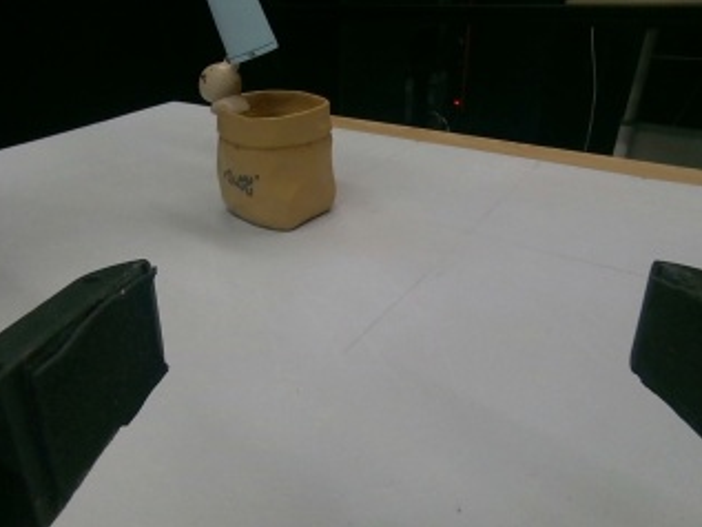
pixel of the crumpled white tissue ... not found
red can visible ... no
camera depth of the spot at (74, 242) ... 12.8 inches
